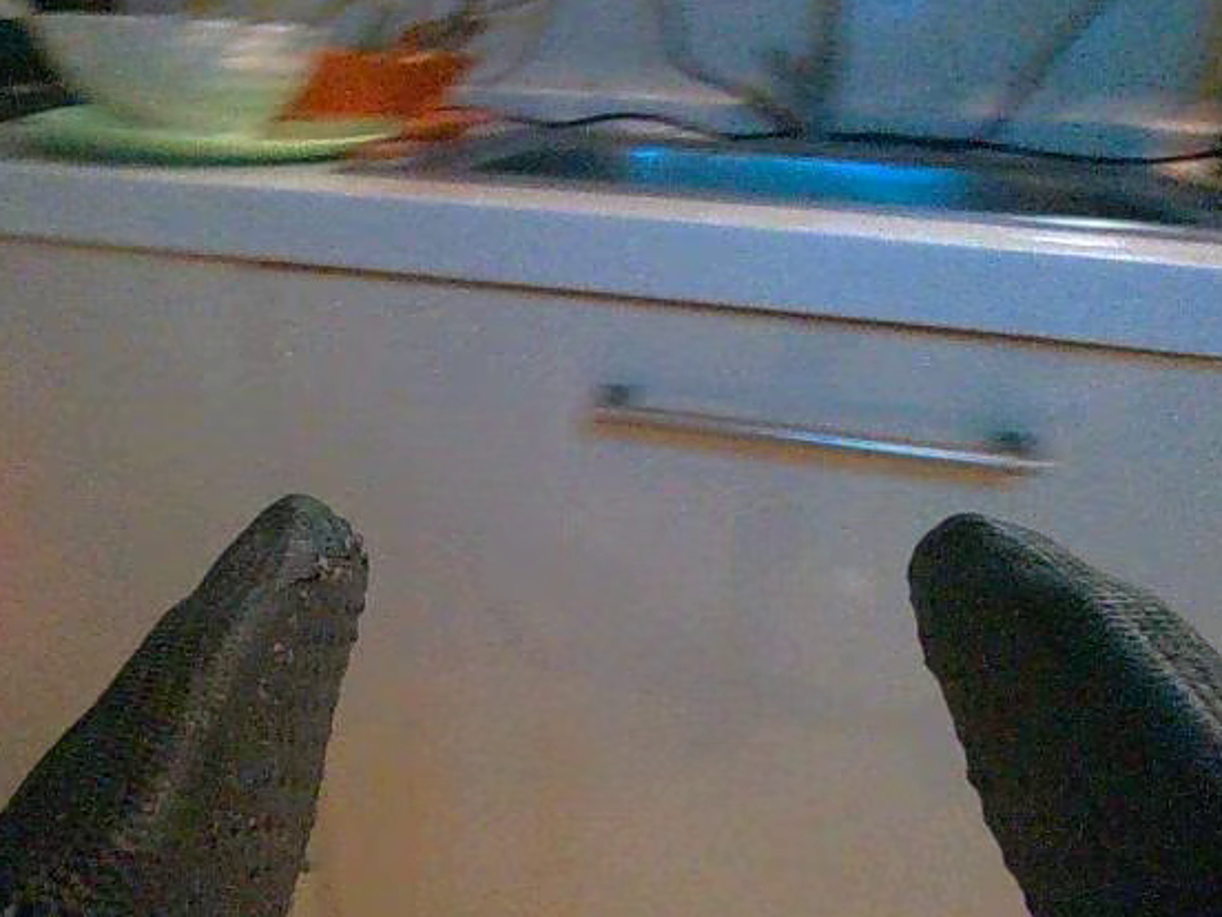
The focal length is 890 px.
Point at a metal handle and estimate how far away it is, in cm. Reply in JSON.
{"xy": [1008, 455], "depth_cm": 39.7}
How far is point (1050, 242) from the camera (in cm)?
36.7
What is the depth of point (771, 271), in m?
0.384
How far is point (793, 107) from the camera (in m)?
0.837
